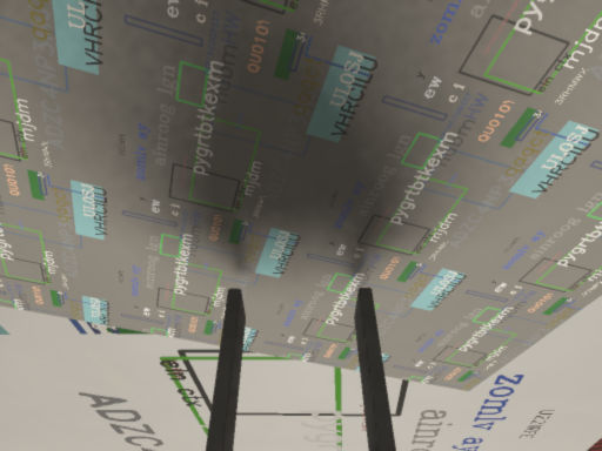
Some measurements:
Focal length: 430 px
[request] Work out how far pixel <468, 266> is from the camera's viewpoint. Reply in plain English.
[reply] Around 13.0cm.
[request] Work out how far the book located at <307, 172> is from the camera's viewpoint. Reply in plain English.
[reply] Around 10.7cm.
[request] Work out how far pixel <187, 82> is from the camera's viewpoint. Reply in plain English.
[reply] Around 9.2cm.
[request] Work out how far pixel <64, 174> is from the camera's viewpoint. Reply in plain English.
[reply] Around 11.1cm.
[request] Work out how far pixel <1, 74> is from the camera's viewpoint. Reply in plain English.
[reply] Around 9.2cm.
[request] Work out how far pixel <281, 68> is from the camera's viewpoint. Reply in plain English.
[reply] Around 8.9cm.
